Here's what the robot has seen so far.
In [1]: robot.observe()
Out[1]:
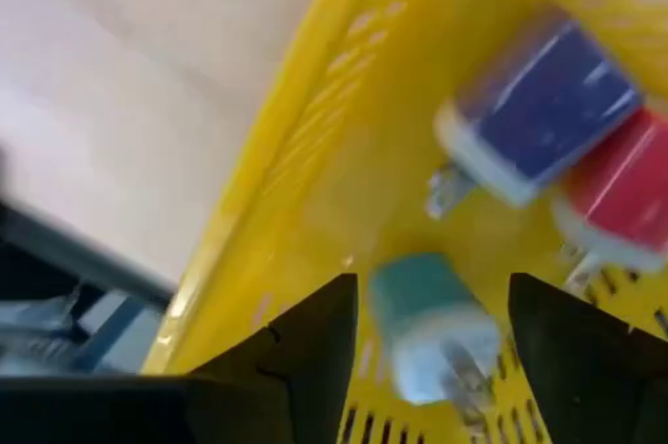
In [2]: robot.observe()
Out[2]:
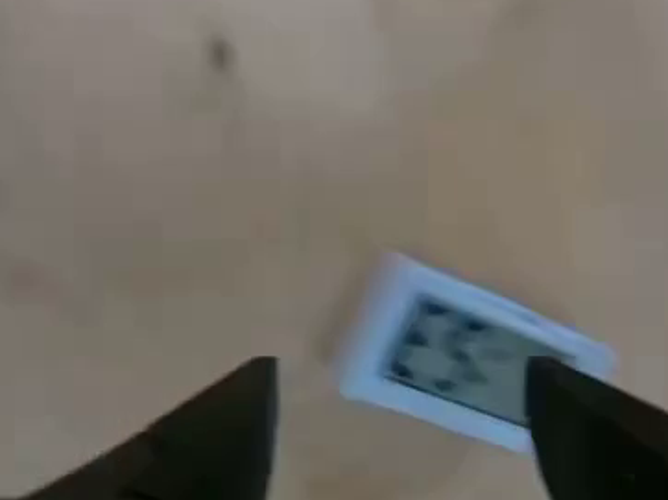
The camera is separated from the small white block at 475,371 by 5.9 inches.
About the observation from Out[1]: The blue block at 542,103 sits 3.1 inches from the camera.
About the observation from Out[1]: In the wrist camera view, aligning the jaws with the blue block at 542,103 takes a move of 0.7 inches to the right and 1.9 inches up.
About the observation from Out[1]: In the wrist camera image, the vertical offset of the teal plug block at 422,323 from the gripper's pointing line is 0.4 inches down.
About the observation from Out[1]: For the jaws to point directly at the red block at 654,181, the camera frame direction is up.
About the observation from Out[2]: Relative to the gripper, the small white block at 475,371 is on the right.
